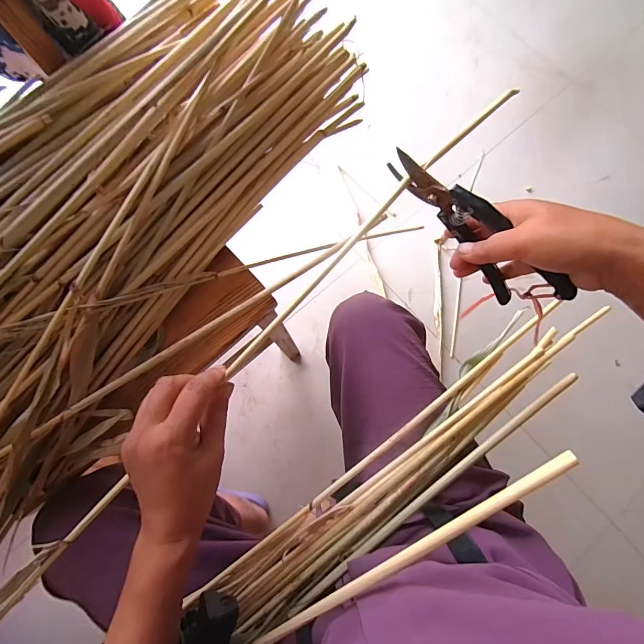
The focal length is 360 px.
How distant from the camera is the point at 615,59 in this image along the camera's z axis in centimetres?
107.5

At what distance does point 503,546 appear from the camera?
14.02 inches

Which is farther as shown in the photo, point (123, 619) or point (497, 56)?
point (497, 56)

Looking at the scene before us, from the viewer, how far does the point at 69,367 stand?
1.154ft

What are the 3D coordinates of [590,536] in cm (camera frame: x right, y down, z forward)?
(59.0, 47.1, 78.1)

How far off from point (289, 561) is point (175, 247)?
35.3cm

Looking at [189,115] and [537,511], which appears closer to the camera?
[189,115]

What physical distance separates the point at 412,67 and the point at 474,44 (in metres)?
0.208

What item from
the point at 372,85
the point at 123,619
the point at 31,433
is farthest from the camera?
the point at 372,85

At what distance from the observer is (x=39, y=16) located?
1.233 ft

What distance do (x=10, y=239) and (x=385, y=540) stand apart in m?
0.462

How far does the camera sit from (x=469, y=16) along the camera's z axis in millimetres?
1085

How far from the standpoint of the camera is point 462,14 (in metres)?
1.087

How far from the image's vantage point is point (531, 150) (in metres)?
0.980

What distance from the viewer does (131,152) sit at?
0.374 meters

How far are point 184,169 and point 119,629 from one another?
40.3cm

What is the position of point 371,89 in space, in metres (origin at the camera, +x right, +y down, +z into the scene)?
(0.140, -0.657, 1.007)

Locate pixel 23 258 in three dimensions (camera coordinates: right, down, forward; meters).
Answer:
(-0.289, -0.062, 0.345)

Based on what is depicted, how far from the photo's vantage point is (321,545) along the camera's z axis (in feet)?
1.179

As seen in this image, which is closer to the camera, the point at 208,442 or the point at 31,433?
the point at 208,442

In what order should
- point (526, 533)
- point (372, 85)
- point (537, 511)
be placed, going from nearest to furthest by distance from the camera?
point (526, 533) → point (537, 511) → point (372, 85)

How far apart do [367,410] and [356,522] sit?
0.125 m

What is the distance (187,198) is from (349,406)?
1.021ft
